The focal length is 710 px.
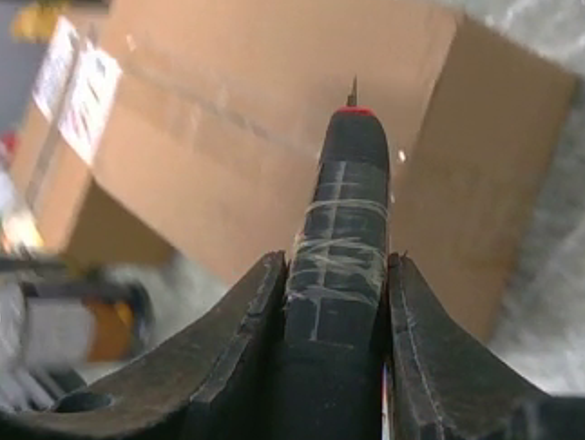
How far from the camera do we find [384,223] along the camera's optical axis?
0.145 metres

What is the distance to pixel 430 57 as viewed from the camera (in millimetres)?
285

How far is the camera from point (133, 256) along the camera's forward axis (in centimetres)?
58.7

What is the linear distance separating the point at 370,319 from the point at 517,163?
0.777 ft

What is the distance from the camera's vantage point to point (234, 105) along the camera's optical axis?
15.28 inches

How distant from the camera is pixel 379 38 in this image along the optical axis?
0.308m

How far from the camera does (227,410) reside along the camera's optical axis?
0.086m

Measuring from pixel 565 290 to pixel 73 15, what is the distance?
1.429 ft

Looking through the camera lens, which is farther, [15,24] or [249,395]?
[15,24]

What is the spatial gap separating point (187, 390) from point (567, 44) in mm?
328

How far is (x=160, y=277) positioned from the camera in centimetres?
61.8

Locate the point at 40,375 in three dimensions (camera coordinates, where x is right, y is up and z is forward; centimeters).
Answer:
(-26.1, -16.2, 77.8)

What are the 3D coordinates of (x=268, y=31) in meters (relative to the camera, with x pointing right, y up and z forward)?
(-0.012, 0.099, 0.373)

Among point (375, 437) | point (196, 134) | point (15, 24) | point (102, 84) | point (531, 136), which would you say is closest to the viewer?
point (375, 437)

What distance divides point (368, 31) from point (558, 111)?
4.24 inches

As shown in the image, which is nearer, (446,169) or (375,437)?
(375,437)

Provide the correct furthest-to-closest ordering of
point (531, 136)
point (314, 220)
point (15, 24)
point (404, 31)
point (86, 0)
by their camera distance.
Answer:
1. point (15, 24)
2. point (531, 136)
3. point (404, 31)
4. point (86, 0)
5. point (314, 220)

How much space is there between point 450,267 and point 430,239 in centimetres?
2.4

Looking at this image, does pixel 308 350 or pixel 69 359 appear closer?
pixel 308 350

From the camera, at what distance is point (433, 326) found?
103mm

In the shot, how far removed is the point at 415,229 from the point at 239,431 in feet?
0.717

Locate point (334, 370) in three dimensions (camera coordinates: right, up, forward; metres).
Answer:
(0.007, -0.025, 0.118)

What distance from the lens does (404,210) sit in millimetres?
296
